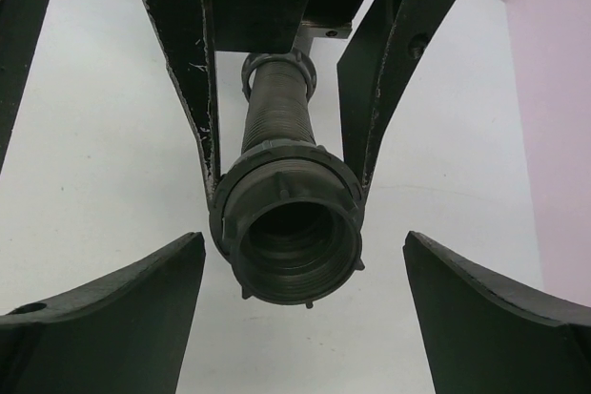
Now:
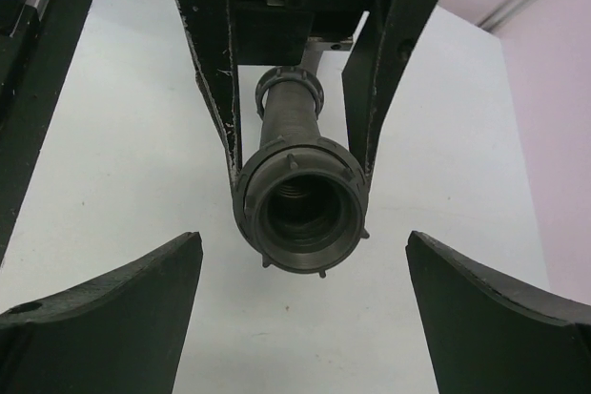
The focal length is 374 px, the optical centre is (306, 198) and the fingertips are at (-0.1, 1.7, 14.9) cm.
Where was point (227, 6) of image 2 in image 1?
out of view
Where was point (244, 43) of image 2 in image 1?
[223, 25]
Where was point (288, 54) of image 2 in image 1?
[276, 41]
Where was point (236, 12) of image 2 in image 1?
out of view
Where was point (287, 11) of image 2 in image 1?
out of view
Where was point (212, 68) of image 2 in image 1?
[182, 62]
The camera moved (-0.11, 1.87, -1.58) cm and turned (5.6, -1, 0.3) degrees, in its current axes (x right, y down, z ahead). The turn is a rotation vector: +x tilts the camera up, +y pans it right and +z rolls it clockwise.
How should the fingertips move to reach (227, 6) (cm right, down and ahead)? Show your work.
Same point in image 1: out of view, so can't triangulate
Depth by eye ≈ 14.7 cm
Right of the camera = (x − centre x) × depth ÷ focal length = (227 − 306) × 14.7 ÷ 374 = -3.1 cm
Down from the camera = (y − centre y) × depth ÷ focal length = (6 − 198) × 14.7 ÷ 374 = -7.5 cm
Offset = (right, down, depth) − fingertips = (-3.1, -7.5, 14.7) − (-0.1, 1.7, 14.9) = (-3.0, -9.2, -0.2) cm
If I closed now, would that point be between the fingertips? no
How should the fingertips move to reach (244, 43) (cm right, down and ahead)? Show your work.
Same point in image 1: (223, 25)
Lens distortion: small
Corrected for the turn = (223, 25) rotated by (-5.6, 1, -0.3) degrees = (232, 69)
Disparity in y = 69 − 43 = 26 px
Pixels from centre = 69 − 198 = -129 px
Depth = (focal length × move down − pixels from centre × move ahead) ÷ disparity = (374 × 1.87 − (-129) × (-1.58)) ÷ 26 = (699.38 − 203.82) ÷ 26 = 495.56 ÷ 26 = 19.1 cm
Right of the camera = (x − centre x) × depth ÷ focal length = (244 − 306) × 19.1 ÷ 374 = -3.2 cm
Down from the camera = (y − centre y) × depth ÷ focal length = (43 − 198) × 19.1 ÷ 374 = -7.9 cm
Offset = (right, down, depth) − fingertips = (-3.2, -7.9, 19.1) − (-0.1, 1.7, 14.9) = (-3.1, -9.6, 4.2) cm
If I closed now, would that point be between the fingertips? no
